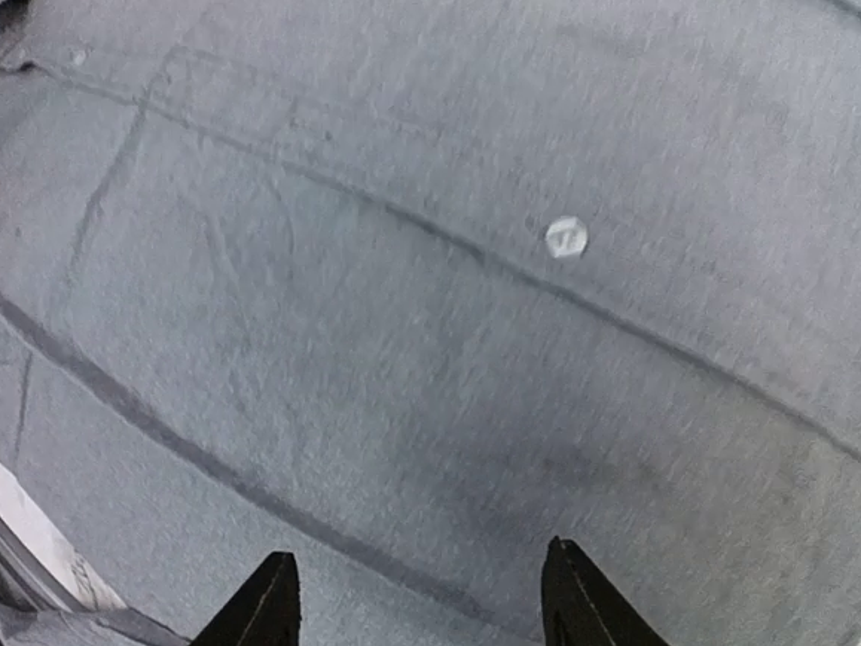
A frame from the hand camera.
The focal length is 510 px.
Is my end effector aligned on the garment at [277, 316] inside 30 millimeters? Nope
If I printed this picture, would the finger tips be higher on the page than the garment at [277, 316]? Nope
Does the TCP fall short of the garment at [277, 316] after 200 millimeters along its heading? Nope
